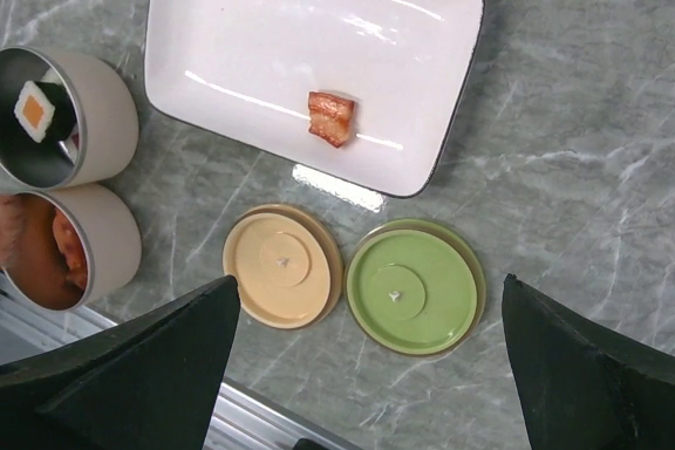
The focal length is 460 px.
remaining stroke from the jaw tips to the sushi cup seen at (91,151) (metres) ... 0.206
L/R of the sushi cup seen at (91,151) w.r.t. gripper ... left
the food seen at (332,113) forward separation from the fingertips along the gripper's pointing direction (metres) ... 0.202
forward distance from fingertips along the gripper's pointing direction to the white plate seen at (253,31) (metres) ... 0.262
